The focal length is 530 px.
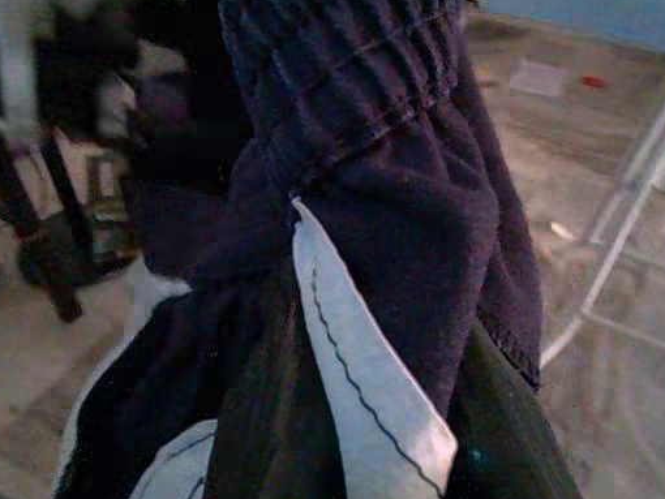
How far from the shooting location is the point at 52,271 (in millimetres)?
1014

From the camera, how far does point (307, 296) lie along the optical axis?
68 millimetres

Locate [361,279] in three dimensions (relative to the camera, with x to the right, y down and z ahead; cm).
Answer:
(0.4, 0.4, 7.2)

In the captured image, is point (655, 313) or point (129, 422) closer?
point (129, 422)

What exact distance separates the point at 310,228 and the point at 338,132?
0.052 ft

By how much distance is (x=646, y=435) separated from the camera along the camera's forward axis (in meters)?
0.95

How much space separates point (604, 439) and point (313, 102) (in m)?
1.04

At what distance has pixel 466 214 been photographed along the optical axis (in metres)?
0.07

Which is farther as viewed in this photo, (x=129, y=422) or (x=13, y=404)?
(x=13, y=404)

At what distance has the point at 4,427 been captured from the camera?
0.92m

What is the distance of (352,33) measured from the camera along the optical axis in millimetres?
79

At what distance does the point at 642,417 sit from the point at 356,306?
1.10 metres

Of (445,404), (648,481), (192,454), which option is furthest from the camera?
(648,481)

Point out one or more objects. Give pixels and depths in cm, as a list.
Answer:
- white label (363,412): 5.9 cm

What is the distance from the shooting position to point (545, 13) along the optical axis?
0.46 m

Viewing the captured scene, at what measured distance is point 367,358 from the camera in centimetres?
6.1

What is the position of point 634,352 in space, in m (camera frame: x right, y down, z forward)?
(0.592, 0.202, 1.063)

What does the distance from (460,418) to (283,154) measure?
47 millimetres
